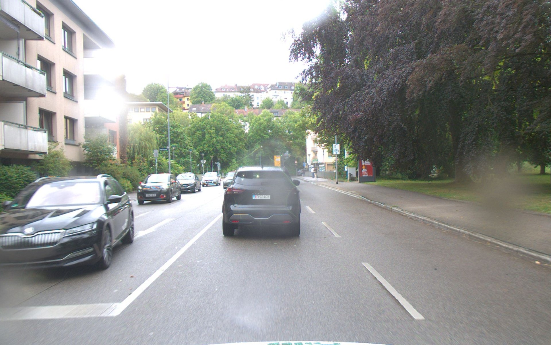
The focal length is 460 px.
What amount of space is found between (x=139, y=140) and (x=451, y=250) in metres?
48.5

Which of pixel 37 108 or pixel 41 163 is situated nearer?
pixel 37 108

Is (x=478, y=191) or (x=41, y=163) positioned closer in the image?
(x=478, y=191)

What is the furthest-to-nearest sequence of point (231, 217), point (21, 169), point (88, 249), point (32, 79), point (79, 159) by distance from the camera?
1. point (79, 159)
2. point (32, 79)
3. point (21, 169)
4. point (231, 217)
5. point (88, 249)

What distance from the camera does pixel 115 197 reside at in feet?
27.8

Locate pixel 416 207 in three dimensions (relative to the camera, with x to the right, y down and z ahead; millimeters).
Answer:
(5119, 1353, 17338)

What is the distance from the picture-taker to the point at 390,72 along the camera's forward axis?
22.0 metres

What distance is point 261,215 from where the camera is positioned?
32.7 feet

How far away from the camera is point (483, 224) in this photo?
39.9 ft

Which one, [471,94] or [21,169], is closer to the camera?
[21,169]

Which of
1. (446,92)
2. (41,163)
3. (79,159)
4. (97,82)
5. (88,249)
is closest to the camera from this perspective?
(88,249)

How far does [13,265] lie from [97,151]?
24.7 meters

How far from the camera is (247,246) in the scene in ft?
31.9

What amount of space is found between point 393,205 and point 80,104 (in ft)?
74.3

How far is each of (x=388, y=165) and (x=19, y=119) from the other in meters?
31.8

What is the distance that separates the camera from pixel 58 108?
89.9ft

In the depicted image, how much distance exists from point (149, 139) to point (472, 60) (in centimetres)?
4418

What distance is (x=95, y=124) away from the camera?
36.3 meters

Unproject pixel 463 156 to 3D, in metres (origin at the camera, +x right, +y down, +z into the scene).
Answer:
(9.27, -0.64, 23.44)

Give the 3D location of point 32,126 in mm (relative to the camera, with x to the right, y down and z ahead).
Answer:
(-12836, -2157, 24065)

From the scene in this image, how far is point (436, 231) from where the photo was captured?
12.1 meters

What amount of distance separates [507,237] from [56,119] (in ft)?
82.9

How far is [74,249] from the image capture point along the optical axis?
705 cm
